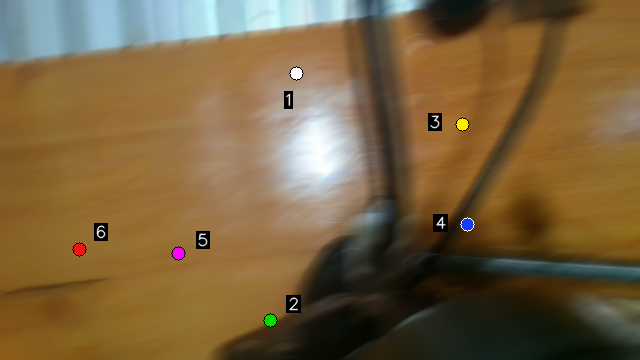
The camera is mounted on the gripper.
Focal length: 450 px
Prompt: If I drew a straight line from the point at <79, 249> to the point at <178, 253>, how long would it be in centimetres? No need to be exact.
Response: From the point at <79, 249> to the point at <178, 253> it is 7 cm.

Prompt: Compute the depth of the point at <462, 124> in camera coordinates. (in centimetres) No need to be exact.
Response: The distance between the camera and the point at <462, 124> comes out to 32 cm.

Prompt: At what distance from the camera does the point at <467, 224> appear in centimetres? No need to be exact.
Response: From the lens, the point at <467, 224> is about 32 cm away.

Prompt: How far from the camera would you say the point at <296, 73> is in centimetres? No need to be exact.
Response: The distance from the camera to the point at <296, 73> is 33 cm.

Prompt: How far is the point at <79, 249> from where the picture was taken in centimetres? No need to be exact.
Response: The camera sees the point at <79, 249> at a depth of 32 cm.

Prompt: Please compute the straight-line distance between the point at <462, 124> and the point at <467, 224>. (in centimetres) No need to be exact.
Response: Between the point at <462, 124> and the point at <467, 224>, the distance is 7 cm.

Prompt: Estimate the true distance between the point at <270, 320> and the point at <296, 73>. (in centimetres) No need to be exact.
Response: Taking depth into account, the point at <270, 320> and the point at <296, 73> are 18 cm apart.

